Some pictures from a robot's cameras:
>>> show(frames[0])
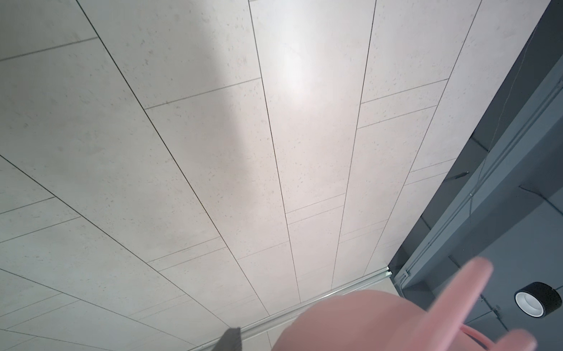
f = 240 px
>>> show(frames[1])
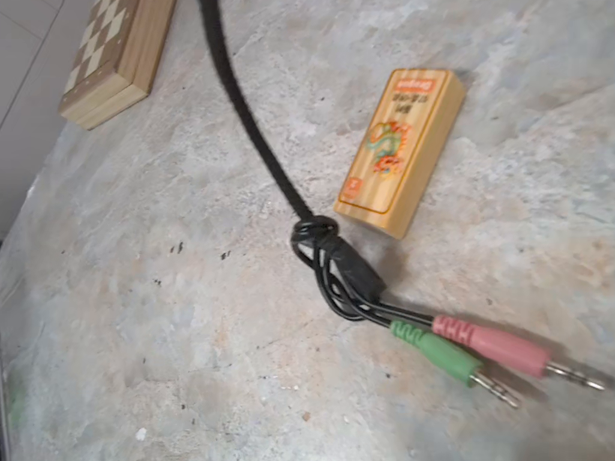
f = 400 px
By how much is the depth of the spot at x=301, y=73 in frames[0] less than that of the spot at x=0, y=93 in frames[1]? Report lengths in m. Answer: 0.259 metres
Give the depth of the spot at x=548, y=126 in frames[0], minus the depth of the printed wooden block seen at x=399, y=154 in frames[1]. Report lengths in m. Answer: 1.352 metres
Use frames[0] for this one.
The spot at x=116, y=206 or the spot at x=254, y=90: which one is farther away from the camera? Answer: the spot at x=116, y=206
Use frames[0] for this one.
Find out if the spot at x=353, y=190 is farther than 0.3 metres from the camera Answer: yes
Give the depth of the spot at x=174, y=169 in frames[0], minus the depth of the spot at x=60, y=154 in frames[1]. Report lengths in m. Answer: -0.184 metres
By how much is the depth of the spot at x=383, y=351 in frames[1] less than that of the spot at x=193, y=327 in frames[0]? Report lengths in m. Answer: 0.526 metres
